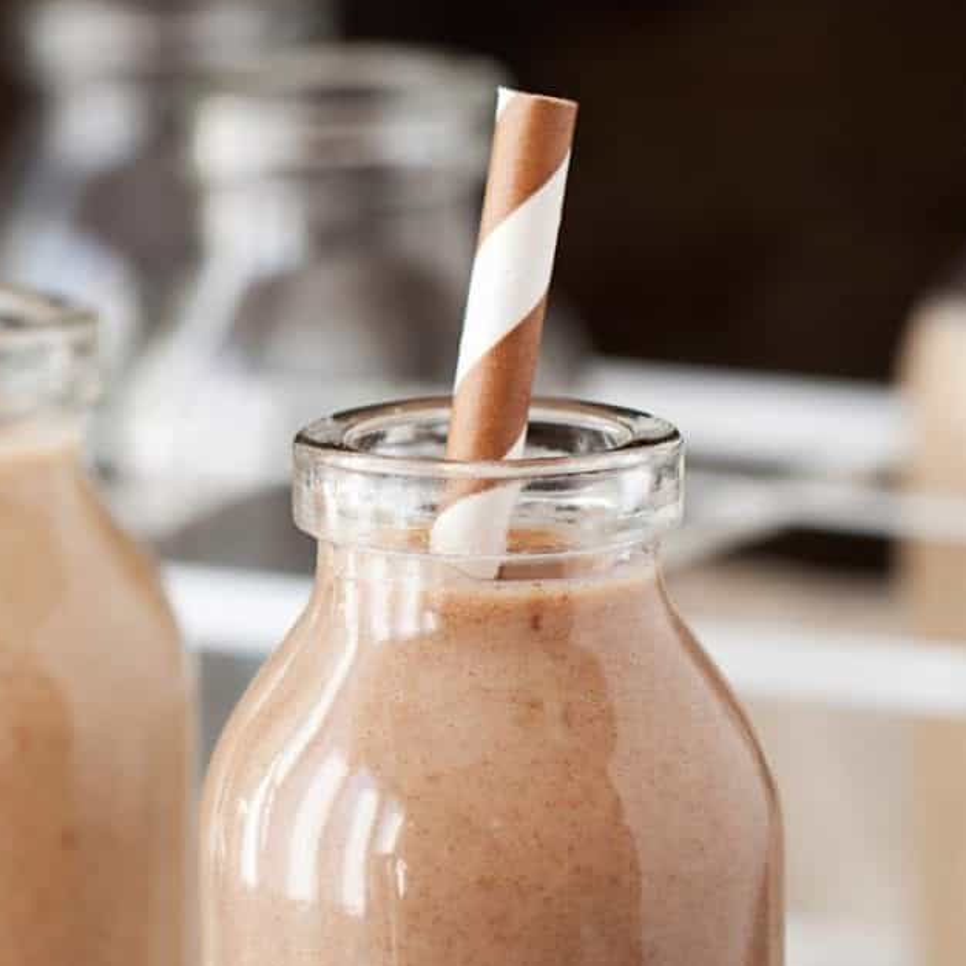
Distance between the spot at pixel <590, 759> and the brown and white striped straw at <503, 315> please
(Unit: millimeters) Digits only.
44
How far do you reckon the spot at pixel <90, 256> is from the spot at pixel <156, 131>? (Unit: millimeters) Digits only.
27
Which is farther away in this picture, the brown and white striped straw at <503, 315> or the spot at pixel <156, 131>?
spot at pixel <156, 131>
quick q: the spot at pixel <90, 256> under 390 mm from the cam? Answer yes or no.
No
